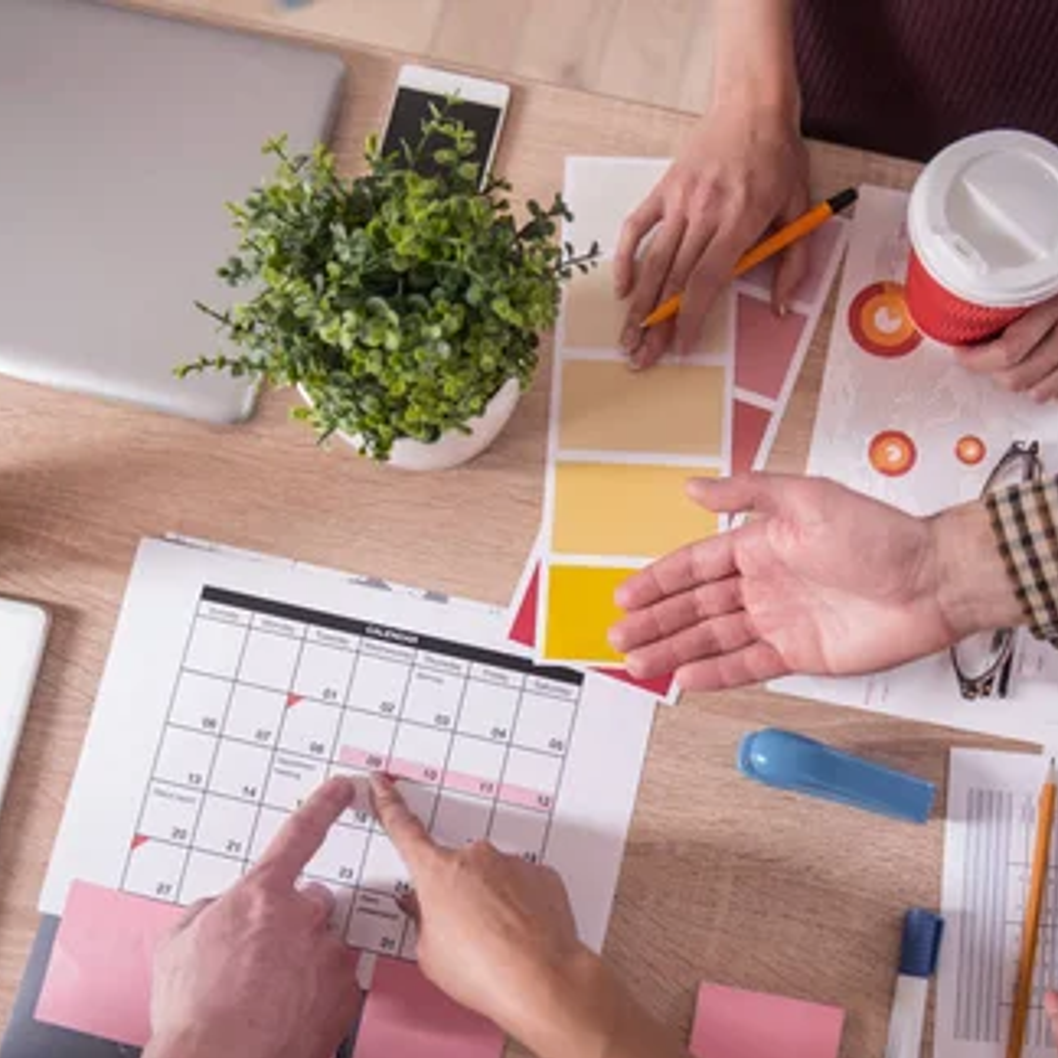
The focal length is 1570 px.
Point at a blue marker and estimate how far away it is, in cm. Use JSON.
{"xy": [906, 1036], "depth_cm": 80.0}
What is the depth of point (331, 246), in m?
0.708
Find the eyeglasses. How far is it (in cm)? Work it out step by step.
Pixel: (994, 644)
Opposite edges: (977, 697), (1020, 442)
Apparent size = √((1020 − 977)² + (697 − 442)²) = 259 px
True size ≈ 13.7 cm
Distance = focal length × true size / apparent size = 1570 × 13.7 / 259 = 83.0 cm
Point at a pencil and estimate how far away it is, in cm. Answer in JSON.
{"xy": [1030, 935], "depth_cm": 80.6}
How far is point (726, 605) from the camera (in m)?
0.828
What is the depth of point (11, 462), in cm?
84.9
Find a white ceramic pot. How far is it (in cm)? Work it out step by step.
Pixel: (452, 439)
Opposite edges: (351, 445), (511, 416)
Apparent size = √((511 − 351)² + (445 − 416)²) = 163 px
True size ≈ 8.5 cm
Distance = focal length × true size / apparent size = 1570 × 8.5 / 163 = 81.9 cm
